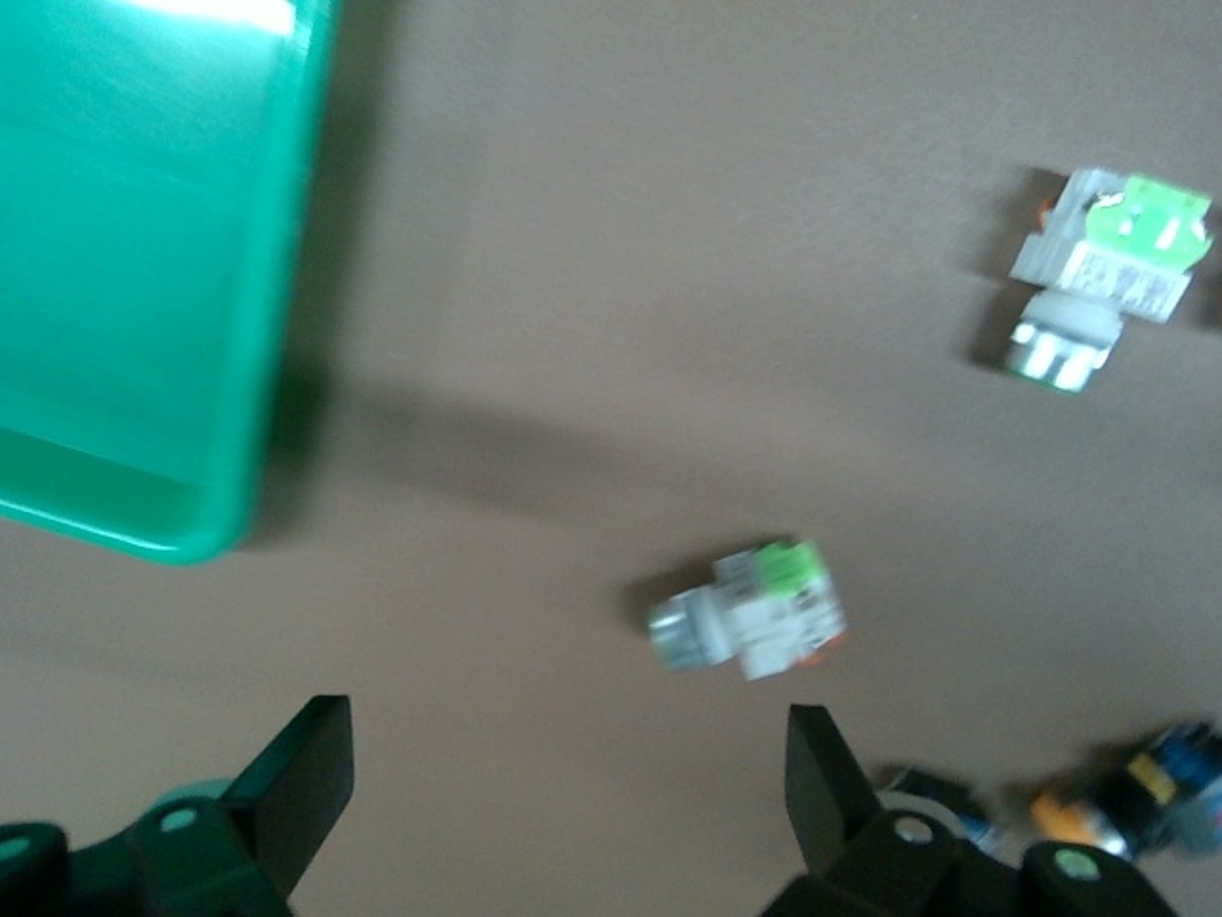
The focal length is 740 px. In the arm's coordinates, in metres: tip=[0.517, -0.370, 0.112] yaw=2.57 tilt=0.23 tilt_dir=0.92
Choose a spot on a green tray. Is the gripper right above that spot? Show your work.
Green tray: pixel (159, 119)
Where the gripper would land: (594, 538)
Gap right in the image ~ -0.130 m
Gap up in the image ~ 0.145 m
Image right, in the arm's axes = (cos(yaw), sin(yaw)) = (cos(2.57), sin(2.57)) = (-0.841, 0.541)
Image up, in the arm's axes = (-sin(yaw), cos(yaw)) = (-0.541, -0.841)
Move = gap right * image right + gap up * image up = -0.130 * (-0.841, 0.541) + 0.145 * (-0.541, -0.841) = (0.031, -0.192) m
New position = tip + move = (0.517, -0.370) + (0.031, -0.192) = (0.548, -0.562) m
Distance to move = sqrt(0.031**2 + (-0.192)**2) = 0.194 m
Lined up (within 0.02 m)? 0.194 >= 0.02, so no
